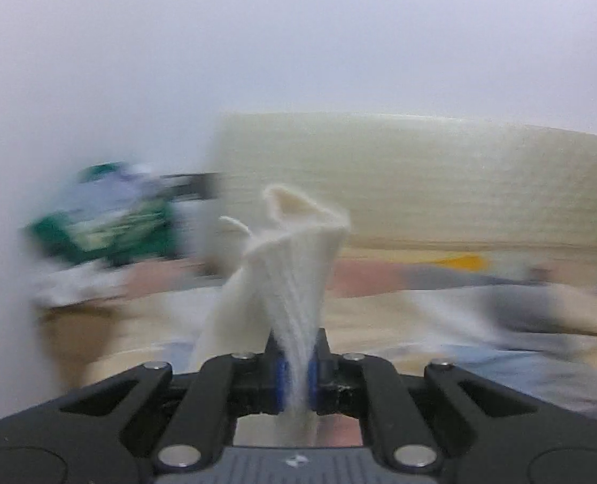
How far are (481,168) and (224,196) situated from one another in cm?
77.3

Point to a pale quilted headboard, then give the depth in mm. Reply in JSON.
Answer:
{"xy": [486, 175], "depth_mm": 1071}

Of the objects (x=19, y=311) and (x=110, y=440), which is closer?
(x=110, y=440)

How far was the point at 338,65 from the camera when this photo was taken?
1.160 m

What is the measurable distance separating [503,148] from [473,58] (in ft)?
1.022

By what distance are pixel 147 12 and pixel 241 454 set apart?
4.909 feet

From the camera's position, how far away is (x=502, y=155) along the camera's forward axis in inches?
41.47

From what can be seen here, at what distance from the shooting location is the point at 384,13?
1.099 m

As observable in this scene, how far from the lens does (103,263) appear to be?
3.339 ft

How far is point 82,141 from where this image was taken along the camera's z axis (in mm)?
1168

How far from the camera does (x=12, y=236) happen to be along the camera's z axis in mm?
903

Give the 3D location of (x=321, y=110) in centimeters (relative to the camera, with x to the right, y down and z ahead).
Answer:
(7.1, -40.8, 119.7)

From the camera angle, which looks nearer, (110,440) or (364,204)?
(110,440)

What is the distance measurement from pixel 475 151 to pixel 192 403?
116.2 centimetres

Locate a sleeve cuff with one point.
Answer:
(293,251)

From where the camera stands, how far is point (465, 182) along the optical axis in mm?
1084

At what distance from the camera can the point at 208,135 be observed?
4.144 feet

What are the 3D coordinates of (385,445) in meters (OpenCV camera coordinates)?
(0.015, 0.036, 0.063)

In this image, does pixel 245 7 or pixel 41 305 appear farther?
pixel 245 7
